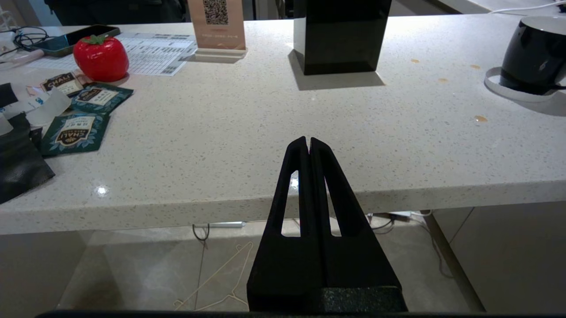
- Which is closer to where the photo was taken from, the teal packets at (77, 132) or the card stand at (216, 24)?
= teal packets
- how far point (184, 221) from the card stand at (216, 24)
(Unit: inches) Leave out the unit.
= 16.0
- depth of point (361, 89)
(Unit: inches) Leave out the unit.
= 18.5
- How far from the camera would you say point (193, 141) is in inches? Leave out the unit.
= 14.3
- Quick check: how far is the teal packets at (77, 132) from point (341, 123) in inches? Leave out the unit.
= 13.7
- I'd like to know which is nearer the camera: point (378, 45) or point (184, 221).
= point (184, 221)
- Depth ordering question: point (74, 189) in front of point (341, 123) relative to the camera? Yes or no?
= Yes.
